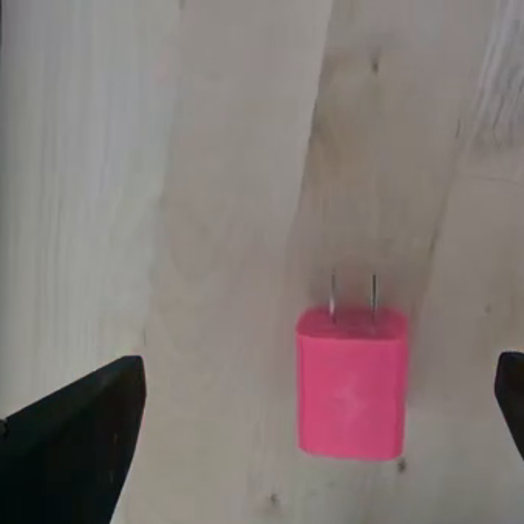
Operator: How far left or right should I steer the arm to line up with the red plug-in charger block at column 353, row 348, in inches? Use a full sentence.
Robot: In the left-right direction, the red plug-in charger block at column 353, row 348 is displaced from the claw by 0.5 inches right.
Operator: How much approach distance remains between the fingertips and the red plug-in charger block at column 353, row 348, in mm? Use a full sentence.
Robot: Only counting the approach direction, the red plug-in charger block at column 353, row 348 is forward of the fingertip plane by 31 millimeters.
